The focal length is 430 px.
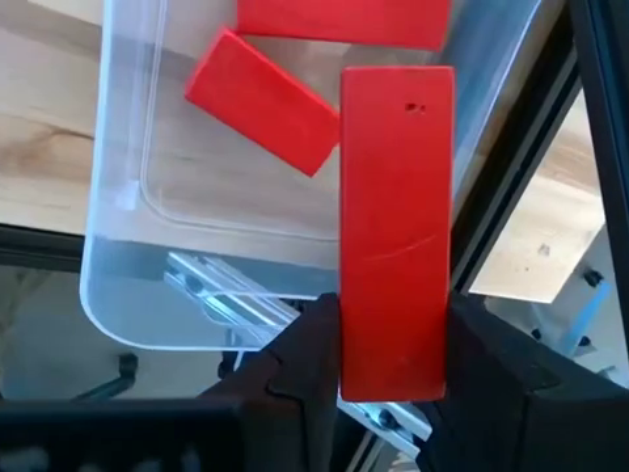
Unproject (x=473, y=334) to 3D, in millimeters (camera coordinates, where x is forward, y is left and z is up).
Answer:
(77, -30, -18)

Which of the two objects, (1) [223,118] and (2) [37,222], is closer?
(1) [223,118]

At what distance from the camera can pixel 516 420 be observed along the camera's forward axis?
0.060m

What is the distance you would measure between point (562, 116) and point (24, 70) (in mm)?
251

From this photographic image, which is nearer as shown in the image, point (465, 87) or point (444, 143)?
point (444, 143)

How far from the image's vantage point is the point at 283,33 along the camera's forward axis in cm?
16.9

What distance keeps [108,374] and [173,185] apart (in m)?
1.183

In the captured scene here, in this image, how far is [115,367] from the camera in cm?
119.9

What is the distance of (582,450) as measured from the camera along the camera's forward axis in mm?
46

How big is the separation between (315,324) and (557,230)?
26.8 cm

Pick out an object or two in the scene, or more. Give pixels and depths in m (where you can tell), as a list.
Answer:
- clear tray (119, 209)
- red bar (396, 224): 0.089 m

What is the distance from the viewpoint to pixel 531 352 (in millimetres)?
69

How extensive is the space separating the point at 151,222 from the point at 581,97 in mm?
249

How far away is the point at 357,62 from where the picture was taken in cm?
19.7

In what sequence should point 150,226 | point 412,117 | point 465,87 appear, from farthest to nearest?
point 150,226 → point 465,87 → point 412,117

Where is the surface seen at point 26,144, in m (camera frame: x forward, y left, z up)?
(0.185, 0.119, 0.038)

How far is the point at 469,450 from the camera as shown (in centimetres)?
7.9

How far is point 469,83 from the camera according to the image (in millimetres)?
186
